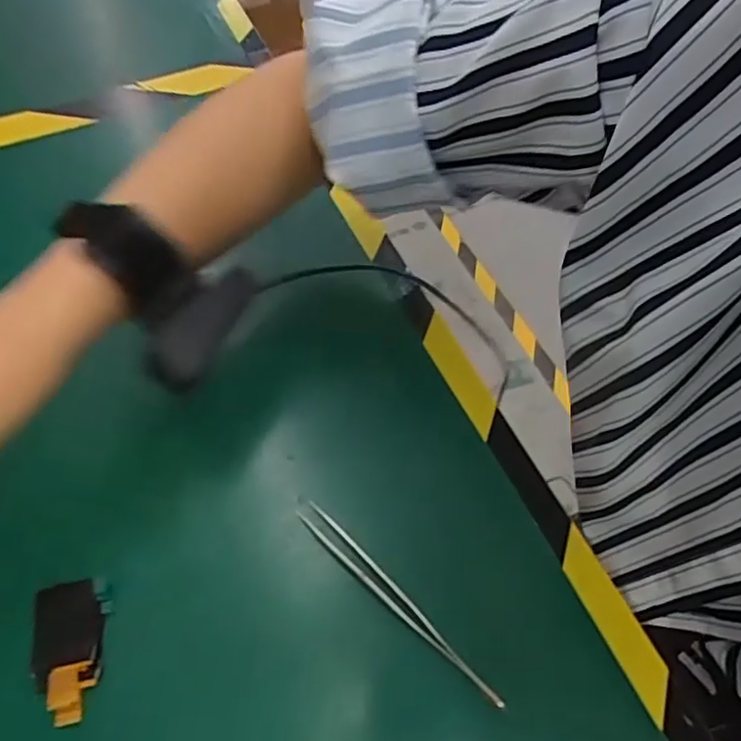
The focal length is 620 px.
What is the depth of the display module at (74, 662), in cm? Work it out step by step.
Edge pixels: (72, 581), (63, 727)
True span parallel to the image plane ≈ 6.7 cm
Apparent span = √((72 − 63)² + (727 − 581)²) = 146 px
Depth = focal length × true span / apparent span = 620 × 6.7 / 146 = 28.5 cm
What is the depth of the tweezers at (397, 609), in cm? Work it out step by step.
Edge pixels: (305, 514), (501, 709)
True span parallel to the image plane ≈ 13.0 cm
Apparent span = √((501 − 305)² + (709 − 514)²) = 276 px
Depth = focal length × true span / apparent span = 620 × 13.0 / 276 = 29.2 cm
